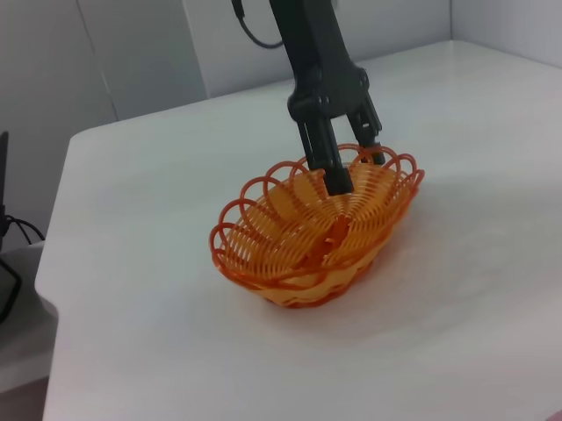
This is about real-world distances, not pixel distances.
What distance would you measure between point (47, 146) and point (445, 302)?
999 mm

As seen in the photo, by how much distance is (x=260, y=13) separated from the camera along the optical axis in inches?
29.80

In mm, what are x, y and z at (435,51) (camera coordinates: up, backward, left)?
(236, -787, -219)

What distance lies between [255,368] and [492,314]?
133mm

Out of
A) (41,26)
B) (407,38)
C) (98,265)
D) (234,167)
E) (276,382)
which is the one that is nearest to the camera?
(276,382)

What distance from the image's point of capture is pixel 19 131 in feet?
3.519

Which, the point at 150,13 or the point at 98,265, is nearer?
the point at 98,265

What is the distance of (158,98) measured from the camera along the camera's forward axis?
1.086m

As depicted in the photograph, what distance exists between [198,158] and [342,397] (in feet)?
1.221

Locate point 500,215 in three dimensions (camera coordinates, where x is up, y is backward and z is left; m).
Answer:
(-0.003, -0.378, -0.151)

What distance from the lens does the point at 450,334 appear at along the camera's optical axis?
0.940 feet

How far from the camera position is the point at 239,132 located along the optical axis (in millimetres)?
635

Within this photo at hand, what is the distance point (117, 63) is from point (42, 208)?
0.362 m

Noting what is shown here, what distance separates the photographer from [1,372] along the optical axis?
2.197 ft

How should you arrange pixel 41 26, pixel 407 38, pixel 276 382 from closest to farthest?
pixel 276 382
pixel 407 38
pixel 41 26

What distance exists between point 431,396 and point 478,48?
62.8 centimetres

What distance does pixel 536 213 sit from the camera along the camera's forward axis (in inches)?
14.67

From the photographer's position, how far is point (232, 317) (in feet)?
1.089

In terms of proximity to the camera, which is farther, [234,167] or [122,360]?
[234,167]

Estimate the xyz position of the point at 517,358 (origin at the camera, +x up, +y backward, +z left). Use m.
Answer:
(-0.072, -0.265, -0.114)

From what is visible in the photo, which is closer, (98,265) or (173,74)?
(98,265)

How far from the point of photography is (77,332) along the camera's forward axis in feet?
1.136
